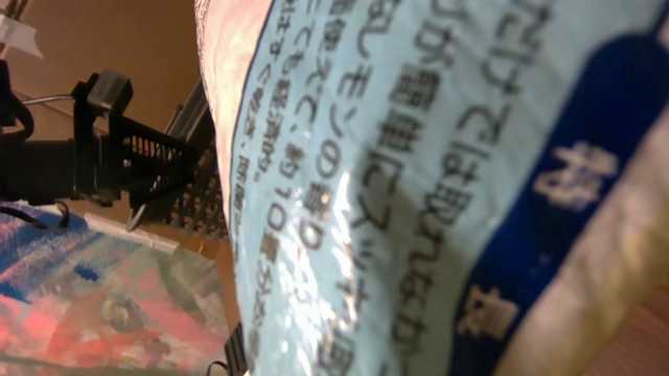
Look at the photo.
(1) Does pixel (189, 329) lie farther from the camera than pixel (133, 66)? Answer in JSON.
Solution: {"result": true}
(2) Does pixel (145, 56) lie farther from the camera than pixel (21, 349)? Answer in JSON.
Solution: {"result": false}
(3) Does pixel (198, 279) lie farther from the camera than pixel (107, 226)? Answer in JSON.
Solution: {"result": true}
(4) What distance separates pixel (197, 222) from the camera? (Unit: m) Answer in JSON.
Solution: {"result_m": 0.530}
